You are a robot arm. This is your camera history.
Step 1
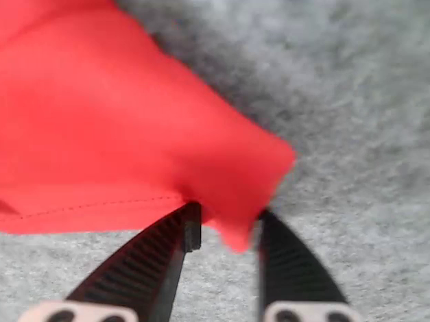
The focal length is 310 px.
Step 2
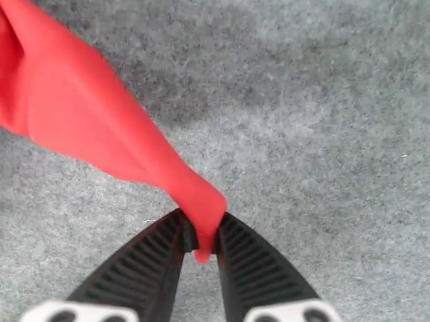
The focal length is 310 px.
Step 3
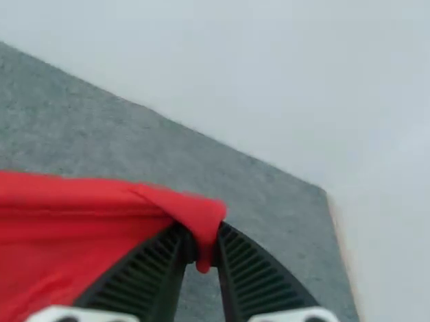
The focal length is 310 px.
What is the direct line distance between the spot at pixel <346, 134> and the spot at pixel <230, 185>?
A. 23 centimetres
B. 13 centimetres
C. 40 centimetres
A.
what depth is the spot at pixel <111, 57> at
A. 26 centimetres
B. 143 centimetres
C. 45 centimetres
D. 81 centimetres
C.
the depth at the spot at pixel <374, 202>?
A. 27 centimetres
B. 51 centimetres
B.
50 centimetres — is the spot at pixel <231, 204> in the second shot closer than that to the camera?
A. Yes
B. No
A.
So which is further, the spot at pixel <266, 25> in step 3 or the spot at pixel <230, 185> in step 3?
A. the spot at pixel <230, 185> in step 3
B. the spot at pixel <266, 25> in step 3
A.
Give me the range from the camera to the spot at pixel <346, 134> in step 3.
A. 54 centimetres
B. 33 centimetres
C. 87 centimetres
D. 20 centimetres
A.
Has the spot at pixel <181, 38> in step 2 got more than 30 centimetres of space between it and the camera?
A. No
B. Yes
A.
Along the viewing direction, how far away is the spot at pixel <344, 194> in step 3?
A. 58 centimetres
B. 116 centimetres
A.
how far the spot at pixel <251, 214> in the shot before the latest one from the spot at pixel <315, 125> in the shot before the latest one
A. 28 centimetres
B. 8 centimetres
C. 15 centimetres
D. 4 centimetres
B.
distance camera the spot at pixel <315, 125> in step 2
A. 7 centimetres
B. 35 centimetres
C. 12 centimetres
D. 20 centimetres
D.
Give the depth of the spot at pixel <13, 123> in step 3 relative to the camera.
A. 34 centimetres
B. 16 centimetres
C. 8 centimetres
A.
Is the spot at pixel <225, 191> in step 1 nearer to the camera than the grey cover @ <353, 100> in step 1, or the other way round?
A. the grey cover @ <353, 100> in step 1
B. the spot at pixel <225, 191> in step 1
A.
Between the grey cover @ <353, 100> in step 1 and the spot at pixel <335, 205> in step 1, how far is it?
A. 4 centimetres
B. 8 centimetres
A.
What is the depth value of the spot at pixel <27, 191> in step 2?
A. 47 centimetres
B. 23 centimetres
B.
